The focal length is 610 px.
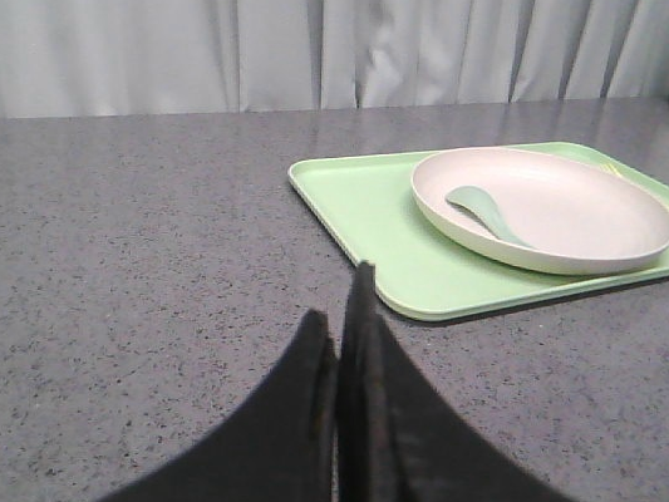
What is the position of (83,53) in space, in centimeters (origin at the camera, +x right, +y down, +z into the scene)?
(-27.9, -22.0, 68.6)

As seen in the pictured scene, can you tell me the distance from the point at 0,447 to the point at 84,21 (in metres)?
0.51

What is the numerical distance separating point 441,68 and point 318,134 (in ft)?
0.82

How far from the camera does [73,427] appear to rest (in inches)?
12.54

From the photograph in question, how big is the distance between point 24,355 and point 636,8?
967 millimetres

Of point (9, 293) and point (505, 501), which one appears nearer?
point (505, 501)

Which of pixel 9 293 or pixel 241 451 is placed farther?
pixel 9 293

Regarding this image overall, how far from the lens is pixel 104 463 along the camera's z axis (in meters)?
0.30

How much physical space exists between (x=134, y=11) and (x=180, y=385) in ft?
1.63

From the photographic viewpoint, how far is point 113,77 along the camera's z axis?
0.71 metres

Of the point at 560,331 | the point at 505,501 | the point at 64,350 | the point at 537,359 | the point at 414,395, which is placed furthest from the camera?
the point at 560,331

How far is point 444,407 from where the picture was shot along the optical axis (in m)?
0.09

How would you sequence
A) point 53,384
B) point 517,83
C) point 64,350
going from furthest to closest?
point 517,83 > point 64,350 > point 53,384

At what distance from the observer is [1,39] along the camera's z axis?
0.65 metres

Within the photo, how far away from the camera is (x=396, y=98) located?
855mm

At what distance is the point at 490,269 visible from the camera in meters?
0.48

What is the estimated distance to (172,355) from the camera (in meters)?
0.37

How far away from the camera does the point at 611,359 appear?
395 millimetres

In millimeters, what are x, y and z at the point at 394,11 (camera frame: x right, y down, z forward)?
(79, -313, 791)

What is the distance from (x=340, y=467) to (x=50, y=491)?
9.21 inches

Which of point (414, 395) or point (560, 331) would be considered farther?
point (560, 331)

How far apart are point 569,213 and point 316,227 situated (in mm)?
243

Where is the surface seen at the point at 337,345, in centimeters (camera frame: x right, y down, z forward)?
(0.2, 6.0, 39.3)
